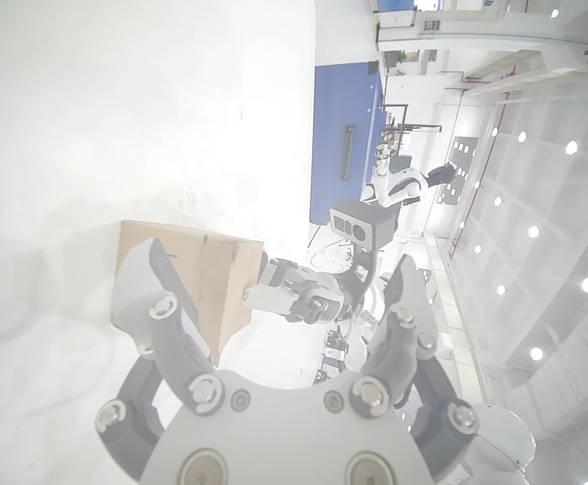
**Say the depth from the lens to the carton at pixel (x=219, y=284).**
16.0 centimeters from the camera.

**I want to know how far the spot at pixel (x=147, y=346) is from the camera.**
Depth: 7.7 centimeters.

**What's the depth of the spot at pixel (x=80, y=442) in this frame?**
That's 14.7 centimeters.

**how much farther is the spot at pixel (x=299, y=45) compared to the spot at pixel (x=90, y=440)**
About 21.7 centimeters further away.

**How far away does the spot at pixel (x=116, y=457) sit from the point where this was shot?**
The spot at pixel (x=116, y=457) sits about 5.4 centimeters away.

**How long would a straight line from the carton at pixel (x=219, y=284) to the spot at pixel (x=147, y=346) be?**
Around 8.3 centimeters, point to point.

